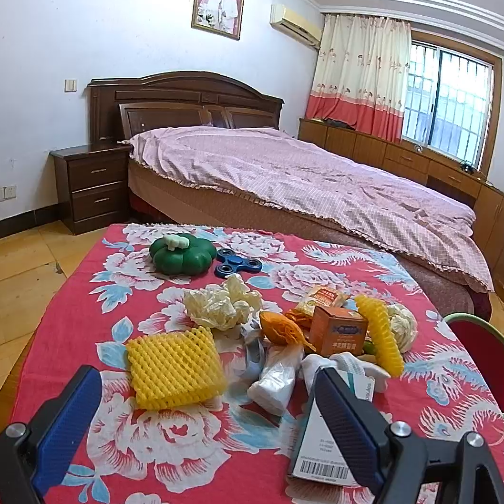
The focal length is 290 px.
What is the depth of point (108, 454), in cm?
18.9
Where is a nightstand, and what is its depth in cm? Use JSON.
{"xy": [92, 174], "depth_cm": 155.0}
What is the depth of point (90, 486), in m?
0.164
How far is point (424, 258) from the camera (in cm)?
71.3
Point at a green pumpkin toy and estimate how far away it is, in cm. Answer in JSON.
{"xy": [177, 254], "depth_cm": 38.9}
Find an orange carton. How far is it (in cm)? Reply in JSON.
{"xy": [338, 329], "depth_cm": 25.1}
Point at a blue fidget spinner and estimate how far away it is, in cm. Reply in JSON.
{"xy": [232, 264], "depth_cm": 41.9}
